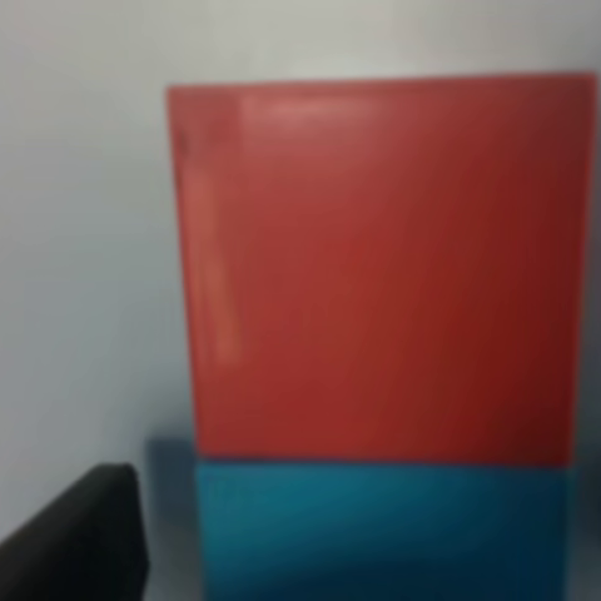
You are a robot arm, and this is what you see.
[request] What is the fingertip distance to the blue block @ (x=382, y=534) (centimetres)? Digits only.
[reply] 2.3
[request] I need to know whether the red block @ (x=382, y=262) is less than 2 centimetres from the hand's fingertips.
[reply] No.
